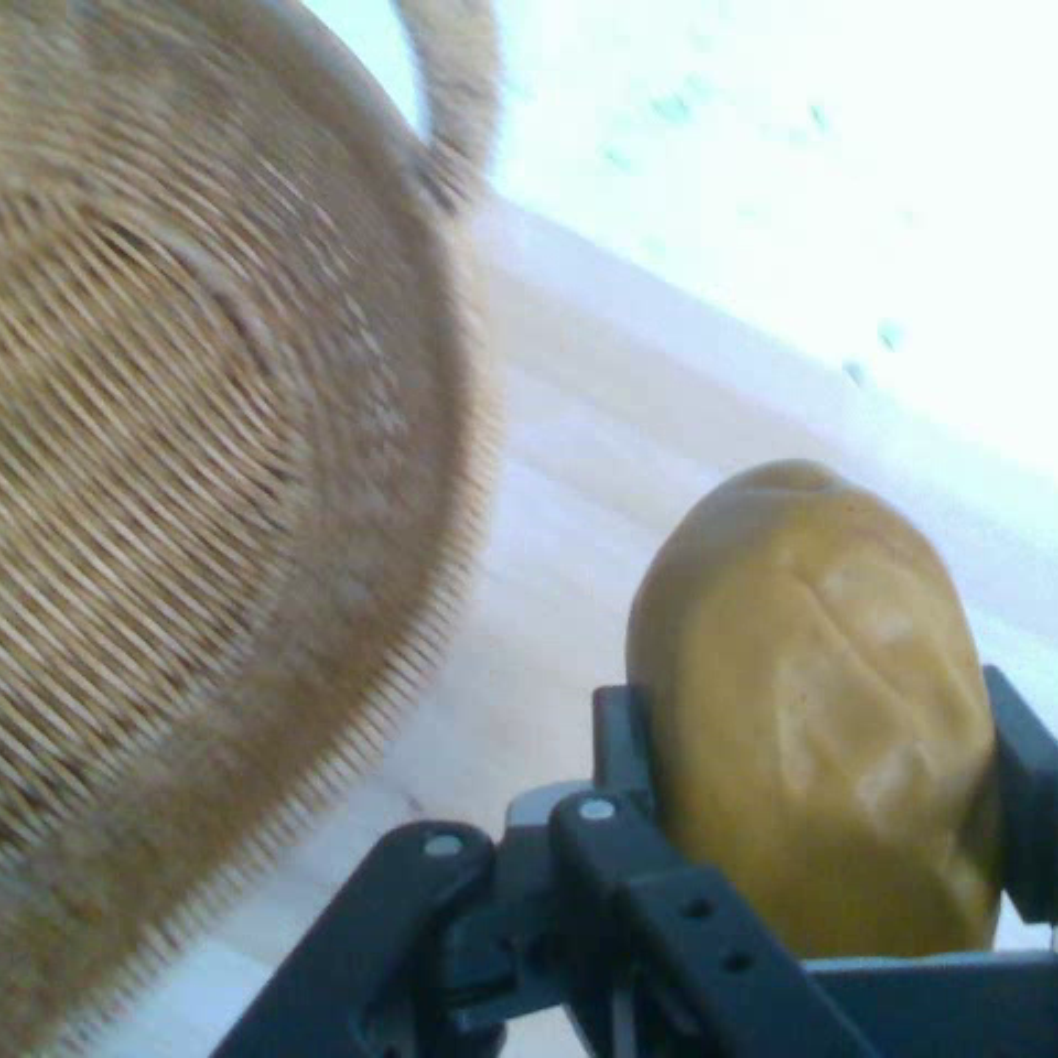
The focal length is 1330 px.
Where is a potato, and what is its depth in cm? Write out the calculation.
Position in the image: (812, 704)
Opposite edges: (654, 763), (981, 679)
Size in pixels = √((981 - 654)² + (763 - 679)²) = 338 px
Real size ≈ 3.9 cm
Depth = focal length × real size / size in pixels = 1330 × 3.9 / 338 = 15.3 cm
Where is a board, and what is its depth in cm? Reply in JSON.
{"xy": [560, 574], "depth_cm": 35.6}
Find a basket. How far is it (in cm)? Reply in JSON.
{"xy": [117, 483], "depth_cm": 34.1}
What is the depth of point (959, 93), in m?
0.404
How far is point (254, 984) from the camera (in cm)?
32.3
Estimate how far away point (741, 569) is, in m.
0.156
